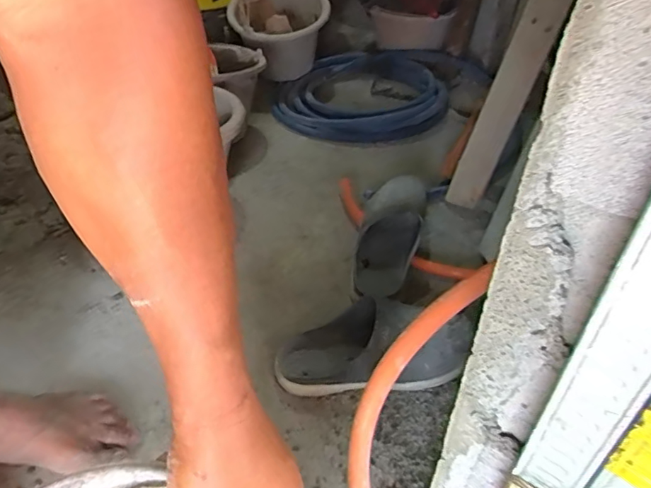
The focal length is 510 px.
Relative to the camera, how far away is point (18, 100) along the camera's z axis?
0.22m

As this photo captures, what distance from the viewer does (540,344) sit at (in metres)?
0.28

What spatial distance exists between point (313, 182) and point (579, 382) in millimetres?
802

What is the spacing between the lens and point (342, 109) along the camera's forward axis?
3.973ft

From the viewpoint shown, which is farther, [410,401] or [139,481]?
[410,401]

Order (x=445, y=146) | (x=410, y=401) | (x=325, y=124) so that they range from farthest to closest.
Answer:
(x=325, y=124) → (x=445, y=146) → (x=410, y=401)

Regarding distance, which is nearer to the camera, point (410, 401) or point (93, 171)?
point (93, 171)

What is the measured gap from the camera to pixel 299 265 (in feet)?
2.63

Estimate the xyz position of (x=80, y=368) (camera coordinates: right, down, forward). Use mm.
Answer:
(-318, 161, 661)

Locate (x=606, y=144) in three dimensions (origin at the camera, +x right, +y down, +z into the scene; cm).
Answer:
(11.1, -3.9, 20.2)

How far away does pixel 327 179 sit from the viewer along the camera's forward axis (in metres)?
1.01

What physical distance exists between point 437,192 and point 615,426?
708 mm

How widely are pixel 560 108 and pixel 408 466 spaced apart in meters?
0.46

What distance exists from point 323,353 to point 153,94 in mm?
493

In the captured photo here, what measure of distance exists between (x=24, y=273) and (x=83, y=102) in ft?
2.23

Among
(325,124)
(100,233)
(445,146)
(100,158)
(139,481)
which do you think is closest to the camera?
(100,158)

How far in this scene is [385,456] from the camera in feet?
1.87

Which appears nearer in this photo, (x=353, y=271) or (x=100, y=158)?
(x=100, y=158)

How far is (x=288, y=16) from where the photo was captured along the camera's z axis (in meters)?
1.31

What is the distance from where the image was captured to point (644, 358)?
0.22m

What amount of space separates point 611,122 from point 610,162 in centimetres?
1.6

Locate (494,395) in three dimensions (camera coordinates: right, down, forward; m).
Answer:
(0.107, 0.096, 0.322)

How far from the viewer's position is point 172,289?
9.76 inches
